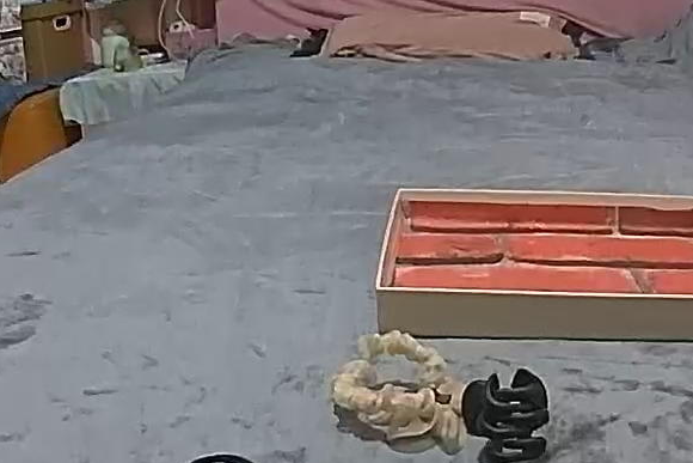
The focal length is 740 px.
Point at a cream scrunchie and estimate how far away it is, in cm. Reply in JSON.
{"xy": [393, 410], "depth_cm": 39.0}
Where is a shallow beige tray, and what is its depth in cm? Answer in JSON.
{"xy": [433, 314], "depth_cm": 49.3}
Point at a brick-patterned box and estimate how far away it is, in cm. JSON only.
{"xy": [473, 264], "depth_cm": 61.2}
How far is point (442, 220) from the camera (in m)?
0.705
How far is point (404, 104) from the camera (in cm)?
124.5
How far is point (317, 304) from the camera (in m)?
0.552
